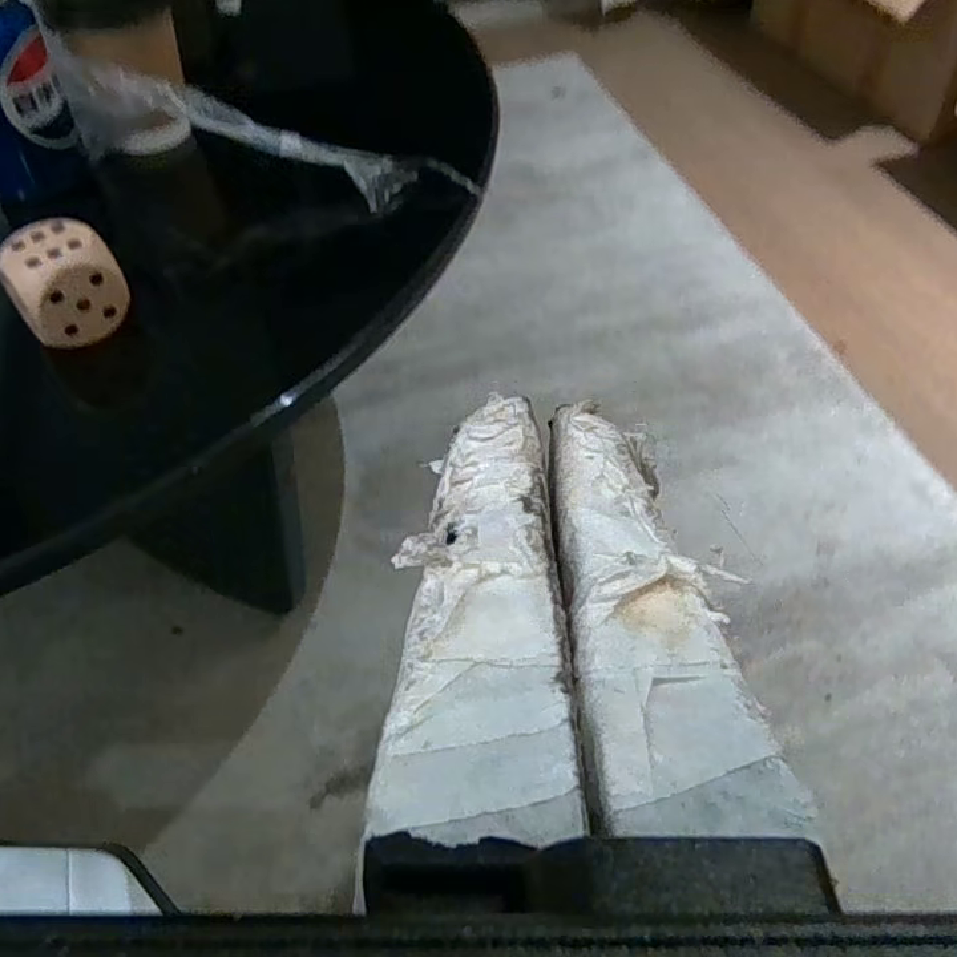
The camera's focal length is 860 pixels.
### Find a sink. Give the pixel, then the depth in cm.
not visible

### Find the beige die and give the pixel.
column 63, row 282

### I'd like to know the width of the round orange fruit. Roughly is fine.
not in frame

